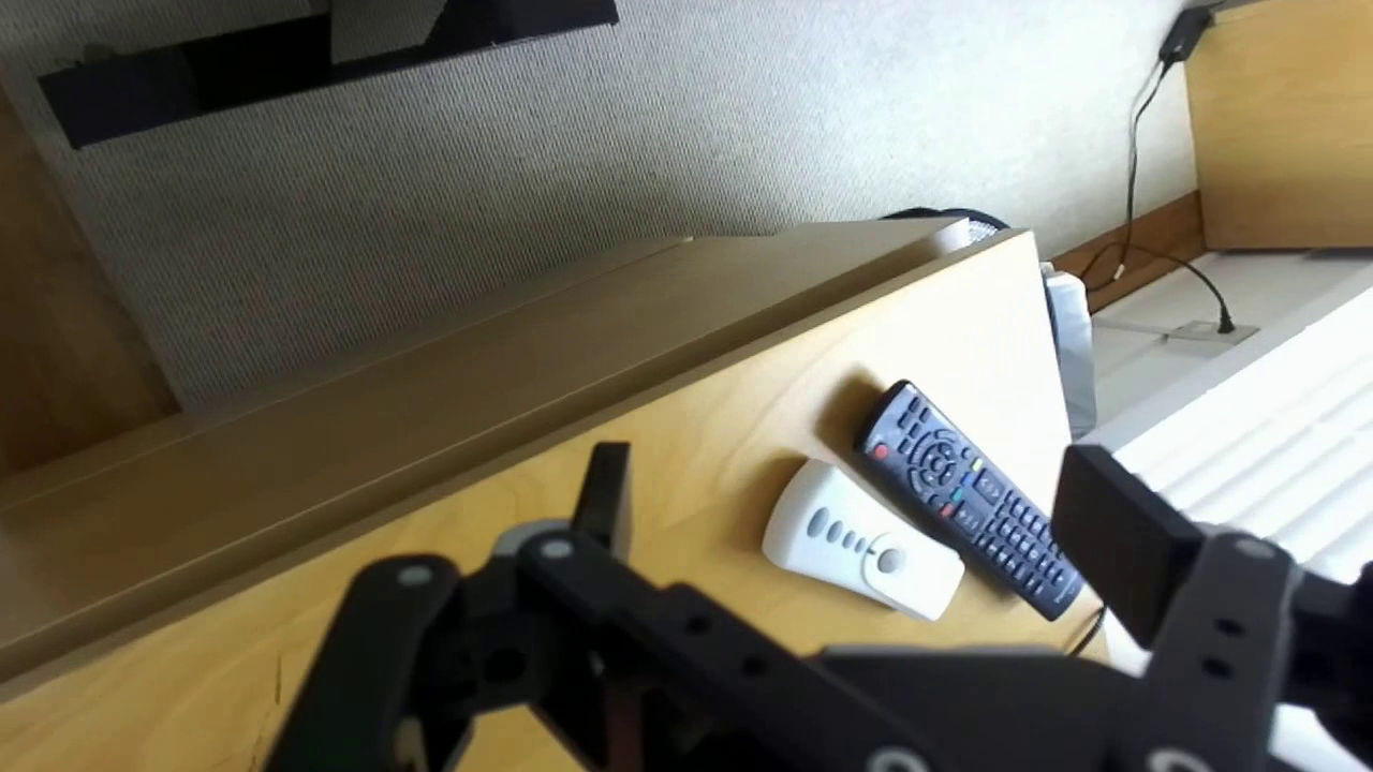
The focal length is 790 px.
How wide should I open the fingers to get around the dark remote near (970, 499)? A rough figure will do. Tell me briefly. Answer: Edge to edge, the dark remote near (970, 499) spans 55 mm.
I'm wondering how far the dark remote near (970, 499) is from the white remote near (864, 542). A rough figure will do. Reply in plain English. Answer: Straight-line distance, the white remote near (864, 542) to the dark remote near (970, 499): 79 mm.
I want to know how far the dark remote near (970, 499) is from the camera. A rough figure will do. Answer in a sentence. Answer: By my estimate, the dark remote near (970, 499) is 452 mm from the camera.
